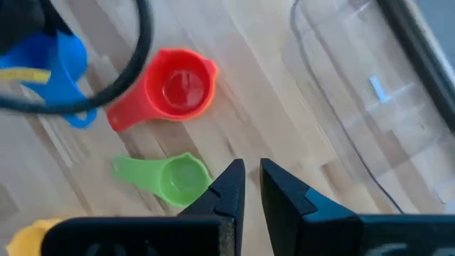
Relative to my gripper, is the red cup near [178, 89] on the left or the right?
The red cup near [178, 89]? left.
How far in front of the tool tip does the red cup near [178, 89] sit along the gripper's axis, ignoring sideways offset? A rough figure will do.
Still 21cm.
